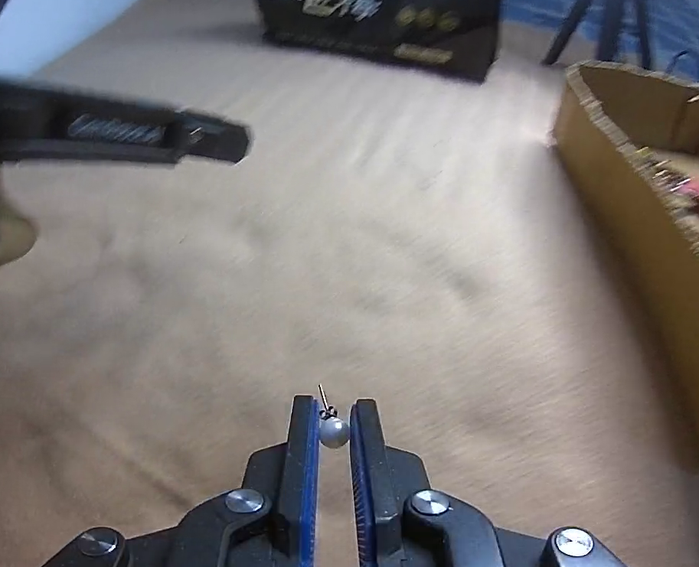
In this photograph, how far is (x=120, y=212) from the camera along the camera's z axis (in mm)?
260

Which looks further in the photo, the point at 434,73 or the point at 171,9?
the point at 171,9

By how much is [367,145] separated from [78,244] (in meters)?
0.193

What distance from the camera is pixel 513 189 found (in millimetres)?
272

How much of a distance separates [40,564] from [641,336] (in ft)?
0.942

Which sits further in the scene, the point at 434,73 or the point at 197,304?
the point at 434,73

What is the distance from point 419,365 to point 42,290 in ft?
0.666

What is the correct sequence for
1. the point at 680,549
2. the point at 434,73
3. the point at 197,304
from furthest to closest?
the point at 434,73, the point at 197,304, the point at 680,549

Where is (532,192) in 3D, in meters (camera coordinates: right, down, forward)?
(0.113, -0.056, 0.271)

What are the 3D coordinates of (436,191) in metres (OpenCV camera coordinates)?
(0.051, -0.053, 0.268)

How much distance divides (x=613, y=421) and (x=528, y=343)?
5.3cm

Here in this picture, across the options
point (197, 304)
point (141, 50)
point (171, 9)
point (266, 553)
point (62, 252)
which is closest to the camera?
point (266, 553)

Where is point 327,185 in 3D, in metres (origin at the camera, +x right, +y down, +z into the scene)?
(-0.013, -0.057, 0.272)

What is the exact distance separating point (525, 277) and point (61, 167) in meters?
0.320

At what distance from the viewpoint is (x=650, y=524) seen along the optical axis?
142 mm

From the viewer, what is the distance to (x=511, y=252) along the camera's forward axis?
237 mm

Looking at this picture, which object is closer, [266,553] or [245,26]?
[266,553]

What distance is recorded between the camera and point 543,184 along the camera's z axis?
0.275 meters

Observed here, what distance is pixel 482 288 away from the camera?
0.221 m

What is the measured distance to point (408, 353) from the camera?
0.197 metres

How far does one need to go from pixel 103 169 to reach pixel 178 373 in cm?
18.2

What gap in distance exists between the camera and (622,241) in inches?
9.00

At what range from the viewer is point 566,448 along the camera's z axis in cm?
16.7
